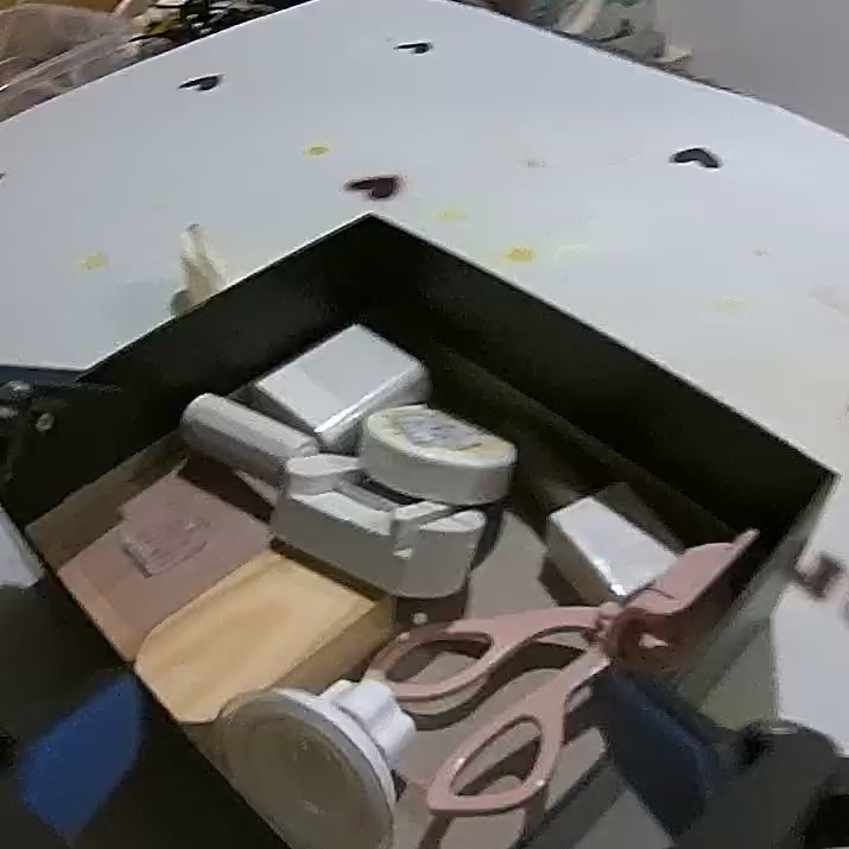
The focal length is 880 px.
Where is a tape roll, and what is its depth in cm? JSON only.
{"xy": [439, 454], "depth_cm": 28.3}
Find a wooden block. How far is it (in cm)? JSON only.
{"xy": [267, 626], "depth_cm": 25.2}
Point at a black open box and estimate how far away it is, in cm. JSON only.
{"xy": [671, 400], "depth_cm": 26.4}
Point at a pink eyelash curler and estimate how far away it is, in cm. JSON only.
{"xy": [532, 625], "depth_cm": 26.5}
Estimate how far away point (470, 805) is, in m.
0.215
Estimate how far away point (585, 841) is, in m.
0.229
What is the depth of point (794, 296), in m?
0.397
